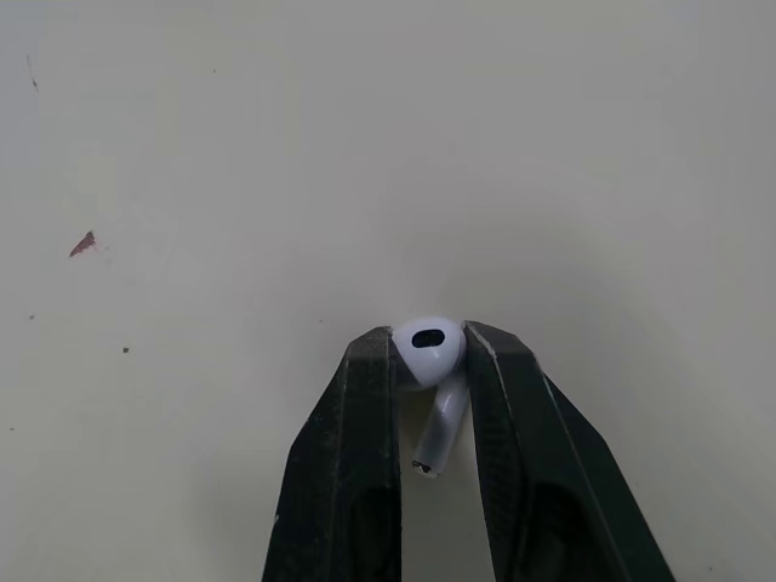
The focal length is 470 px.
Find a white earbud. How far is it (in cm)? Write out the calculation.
Location: (429, 342)
Opposite edges: (425, 317), (447, 458)
Apparent size = √((447 − 425)² + (458 − 317)²) = 143 px
Physical size ≈ 2.9 cm
Depth = focal length × physical size / apparent size = 470 × 2.9 / 143 = 9.5 cm
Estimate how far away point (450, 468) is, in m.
0.10
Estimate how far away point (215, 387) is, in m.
0.10
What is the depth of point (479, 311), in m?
0.11
